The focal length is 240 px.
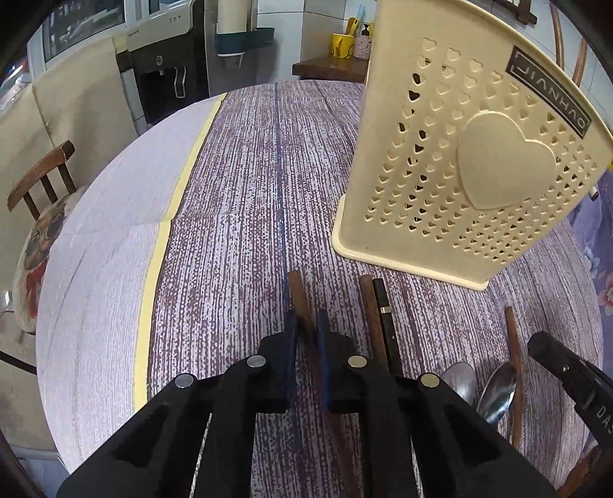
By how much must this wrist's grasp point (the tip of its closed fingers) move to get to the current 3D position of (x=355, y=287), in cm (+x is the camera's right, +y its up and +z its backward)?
(3.0, 1.6, -1.2)

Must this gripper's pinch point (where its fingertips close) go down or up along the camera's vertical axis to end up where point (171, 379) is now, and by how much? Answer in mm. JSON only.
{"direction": "down", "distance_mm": 34}

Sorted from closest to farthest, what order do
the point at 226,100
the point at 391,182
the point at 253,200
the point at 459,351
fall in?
the point at 391,182 < the point at 459,351 < the point at 253,200 < the point at 226,100

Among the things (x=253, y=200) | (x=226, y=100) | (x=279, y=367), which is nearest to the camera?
(x=279, y=367)

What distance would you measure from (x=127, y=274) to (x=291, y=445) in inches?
6.06

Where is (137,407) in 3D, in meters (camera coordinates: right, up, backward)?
(-0.099, -0.088, -0.088)

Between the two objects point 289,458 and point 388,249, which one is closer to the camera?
point 289,458

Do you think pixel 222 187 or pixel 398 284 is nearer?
pixel 398 284

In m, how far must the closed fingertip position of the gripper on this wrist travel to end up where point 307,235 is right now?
0.059

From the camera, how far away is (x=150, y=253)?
144mm

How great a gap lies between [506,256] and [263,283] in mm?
159

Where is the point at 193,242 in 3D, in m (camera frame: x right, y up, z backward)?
(-0.081, 0.010, -0.152)

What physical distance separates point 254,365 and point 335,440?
0.221ft

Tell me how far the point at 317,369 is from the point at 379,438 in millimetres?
72

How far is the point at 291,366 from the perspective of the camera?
7.9 centimetres

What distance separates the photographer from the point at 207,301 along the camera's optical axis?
0.426 feet

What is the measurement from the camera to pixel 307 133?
24.0 cm

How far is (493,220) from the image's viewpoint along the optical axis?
0.096 metres

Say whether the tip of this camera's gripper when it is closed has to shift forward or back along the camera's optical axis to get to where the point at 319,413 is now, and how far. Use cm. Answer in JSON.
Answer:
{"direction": "back", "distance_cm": 2.9}

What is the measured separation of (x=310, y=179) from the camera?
0.633ft

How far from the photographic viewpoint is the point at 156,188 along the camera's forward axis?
181 millimetres

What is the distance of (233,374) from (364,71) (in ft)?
2.478

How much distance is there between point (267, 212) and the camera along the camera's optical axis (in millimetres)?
168

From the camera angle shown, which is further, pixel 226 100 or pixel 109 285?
pixel 226 100

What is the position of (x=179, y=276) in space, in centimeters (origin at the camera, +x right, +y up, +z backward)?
(-8.4, -1.2, -13.7)

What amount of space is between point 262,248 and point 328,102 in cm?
27.9

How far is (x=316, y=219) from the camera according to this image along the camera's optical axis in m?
0.170
